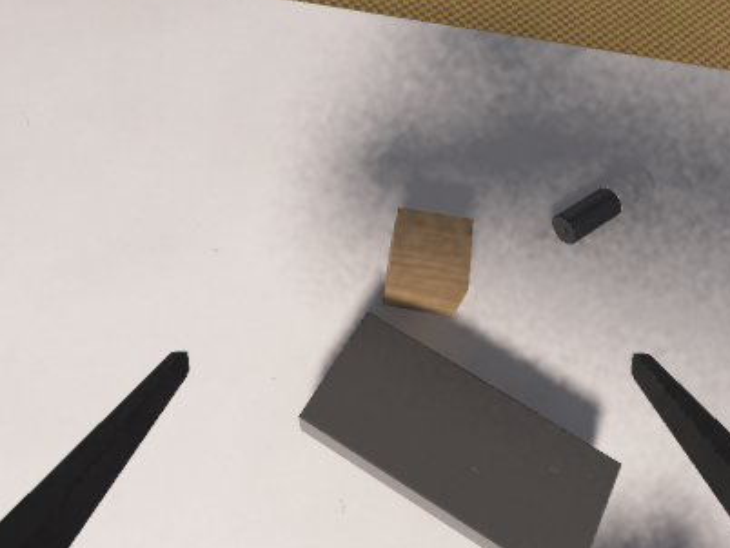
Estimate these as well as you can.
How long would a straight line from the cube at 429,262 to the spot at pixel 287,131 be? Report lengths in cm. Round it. ~10 cm.
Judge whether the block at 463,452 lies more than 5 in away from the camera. Yes.
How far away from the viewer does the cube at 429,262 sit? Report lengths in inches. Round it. ~9 in.
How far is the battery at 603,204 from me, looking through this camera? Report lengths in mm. ~255 mm.
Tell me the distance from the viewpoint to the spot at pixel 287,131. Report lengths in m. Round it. ~0.28 m.
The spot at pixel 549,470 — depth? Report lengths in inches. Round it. ~8 in.
